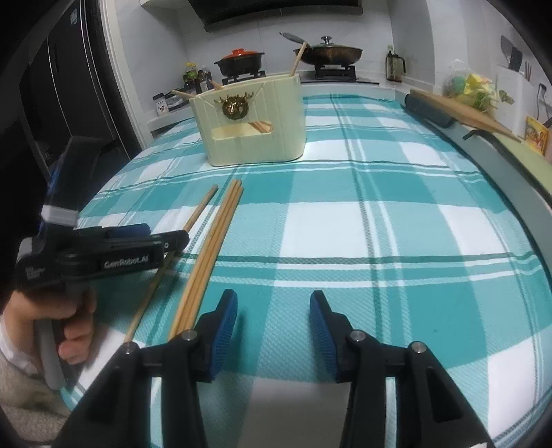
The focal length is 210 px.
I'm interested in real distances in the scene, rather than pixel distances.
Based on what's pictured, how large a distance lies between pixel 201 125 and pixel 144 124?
717 mm

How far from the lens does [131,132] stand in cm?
69.5

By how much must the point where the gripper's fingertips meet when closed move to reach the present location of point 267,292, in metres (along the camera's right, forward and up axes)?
(-0.005, 0.027, -0.004)

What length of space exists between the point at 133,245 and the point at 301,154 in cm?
26.0

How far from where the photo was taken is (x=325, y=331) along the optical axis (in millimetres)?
87

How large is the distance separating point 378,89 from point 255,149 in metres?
0.592

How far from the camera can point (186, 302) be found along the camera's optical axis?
155 millimetres

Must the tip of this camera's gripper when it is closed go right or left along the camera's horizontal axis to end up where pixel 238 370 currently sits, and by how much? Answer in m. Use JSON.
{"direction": "left", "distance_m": 0.023}

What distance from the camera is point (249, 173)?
0.945 ft

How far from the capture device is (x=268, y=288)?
15.8 centimetres

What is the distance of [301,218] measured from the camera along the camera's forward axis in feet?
0.678

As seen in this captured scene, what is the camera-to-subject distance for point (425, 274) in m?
0.137

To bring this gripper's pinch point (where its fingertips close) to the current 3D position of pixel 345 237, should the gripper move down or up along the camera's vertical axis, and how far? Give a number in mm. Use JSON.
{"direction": "up", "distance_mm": 37}

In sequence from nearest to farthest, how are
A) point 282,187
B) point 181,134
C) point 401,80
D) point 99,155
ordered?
1. point 282,187
2. point 181,134
3. point 401,80
4. point 99,155

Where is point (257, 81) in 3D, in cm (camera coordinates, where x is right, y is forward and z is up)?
(-2.7, 30.2, 28.0)

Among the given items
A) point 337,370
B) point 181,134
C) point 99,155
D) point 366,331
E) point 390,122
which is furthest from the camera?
point 99,155

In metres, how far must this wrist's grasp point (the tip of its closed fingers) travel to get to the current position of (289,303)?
0.023

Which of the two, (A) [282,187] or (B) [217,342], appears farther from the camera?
(A) [282,187]

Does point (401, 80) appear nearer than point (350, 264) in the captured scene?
No

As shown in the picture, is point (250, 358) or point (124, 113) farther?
point (124, 113)

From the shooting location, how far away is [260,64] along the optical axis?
29.98 inches

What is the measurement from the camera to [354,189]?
225mm

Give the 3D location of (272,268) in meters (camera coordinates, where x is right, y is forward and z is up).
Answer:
(0.000, 0.171, -0.025)

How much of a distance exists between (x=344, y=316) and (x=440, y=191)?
228mm

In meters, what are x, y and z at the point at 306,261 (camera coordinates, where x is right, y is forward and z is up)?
(0.027, 0.170, -0.019)

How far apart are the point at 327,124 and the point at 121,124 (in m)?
0.870

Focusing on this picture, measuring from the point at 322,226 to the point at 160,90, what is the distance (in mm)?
1093
